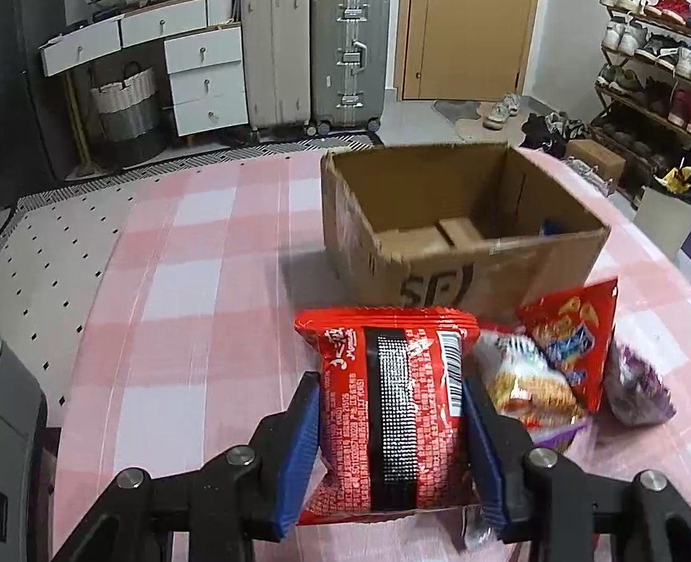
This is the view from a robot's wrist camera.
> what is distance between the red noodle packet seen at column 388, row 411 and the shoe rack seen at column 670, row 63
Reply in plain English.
Looks like 1.920 m.
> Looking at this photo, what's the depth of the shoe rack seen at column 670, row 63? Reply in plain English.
0.992 m, roughly.
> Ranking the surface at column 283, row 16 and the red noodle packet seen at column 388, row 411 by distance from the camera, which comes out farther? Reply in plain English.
It would be the surface at column 283, row 16.
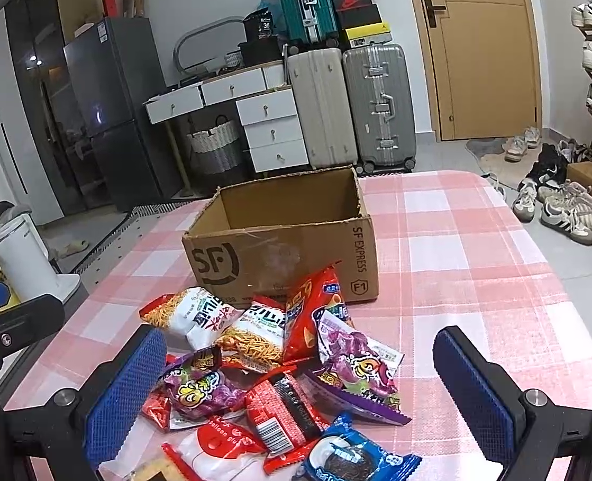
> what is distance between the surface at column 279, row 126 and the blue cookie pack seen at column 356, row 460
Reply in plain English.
Looks like 2.044 m.
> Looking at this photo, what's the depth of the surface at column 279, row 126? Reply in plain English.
2.015 m, roughly.
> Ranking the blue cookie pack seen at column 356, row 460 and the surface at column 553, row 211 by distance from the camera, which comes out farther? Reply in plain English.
It would be the surface at column 553, row 211.
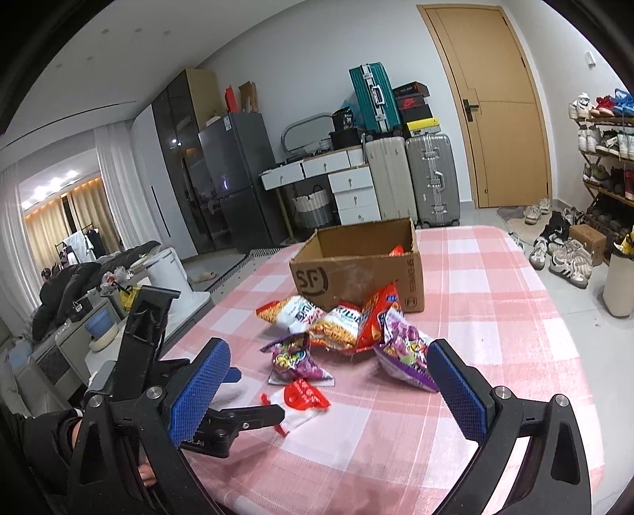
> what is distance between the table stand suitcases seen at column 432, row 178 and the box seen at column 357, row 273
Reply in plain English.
Looks like 1.804 m.
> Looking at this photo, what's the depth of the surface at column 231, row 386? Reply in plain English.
0.330 m, roughly.
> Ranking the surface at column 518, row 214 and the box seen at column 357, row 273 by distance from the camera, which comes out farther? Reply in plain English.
It would be the surface at column 518, row 214.
